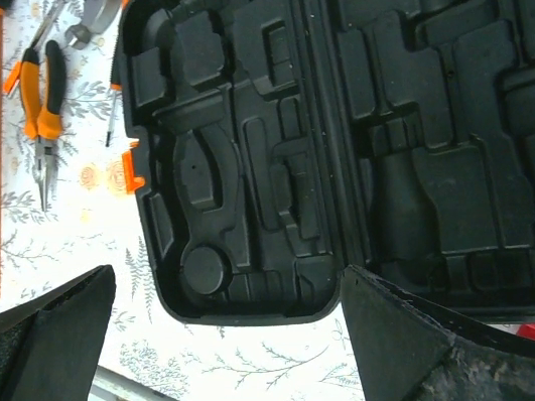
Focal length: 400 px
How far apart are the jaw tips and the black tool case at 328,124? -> 12.6 cm
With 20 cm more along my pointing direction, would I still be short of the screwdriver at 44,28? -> Yes
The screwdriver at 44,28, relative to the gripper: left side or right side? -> Left
